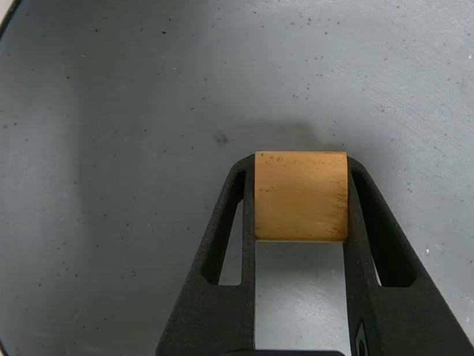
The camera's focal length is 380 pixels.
How far off is the gray plate at column 91, row 148 from the tan-brown cube at column 301, row 195? It's about 7.6 cm.
is the tan-brown cube over 1 cm wide
Reply YES or NO. YES
